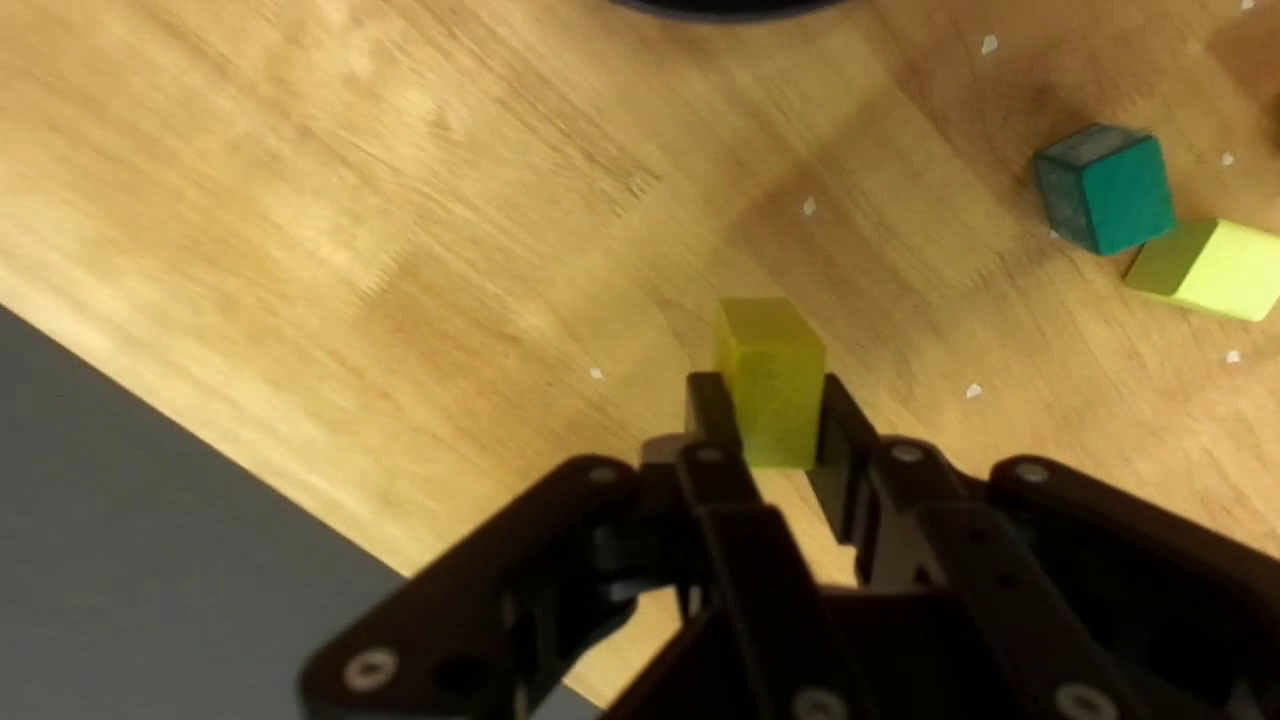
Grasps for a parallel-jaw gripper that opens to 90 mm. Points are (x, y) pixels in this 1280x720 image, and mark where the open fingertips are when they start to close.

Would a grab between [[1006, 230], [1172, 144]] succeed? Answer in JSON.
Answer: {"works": true}

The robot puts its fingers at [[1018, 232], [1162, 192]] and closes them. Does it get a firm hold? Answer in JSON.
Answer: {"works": true}

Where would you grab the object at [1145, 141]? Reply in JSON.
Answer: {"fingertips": [[980, 218], [1197, 140]]}

